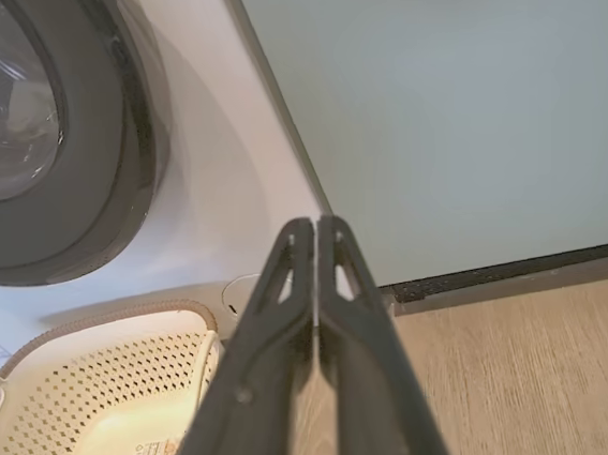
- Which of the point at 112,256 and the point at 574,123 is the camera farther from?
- The point at 112,256.
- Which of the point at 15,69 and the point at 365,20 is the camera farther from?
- The point at 15,69.
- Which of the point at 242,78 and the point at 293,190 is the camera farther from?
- The point at 293,190.
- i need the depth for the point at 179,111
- ~46.1 cm.
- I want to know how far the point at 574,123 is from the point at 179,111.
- ~34.7 cm.
